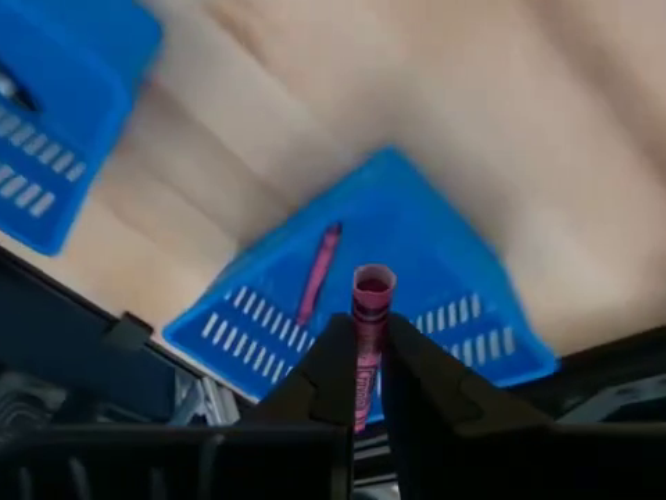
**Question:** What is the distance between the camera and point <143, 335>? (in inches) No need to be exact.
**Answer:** ~13 inches.

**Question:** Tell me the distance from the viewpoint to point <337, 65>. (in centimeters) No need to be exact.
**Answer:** ~17 centimeters.

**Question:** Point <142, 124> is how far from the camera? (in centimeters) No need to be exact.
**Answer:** ~21 centimeters.

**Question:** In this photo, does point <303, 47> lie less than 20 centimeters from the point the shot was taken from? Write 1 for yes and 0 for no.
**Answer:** 1

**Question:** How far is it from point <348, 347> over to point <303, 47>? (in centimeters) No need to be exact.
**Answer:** ~13 centimeters.

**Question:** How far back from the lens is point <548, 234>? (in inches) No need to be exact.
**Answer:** ~8 inches.

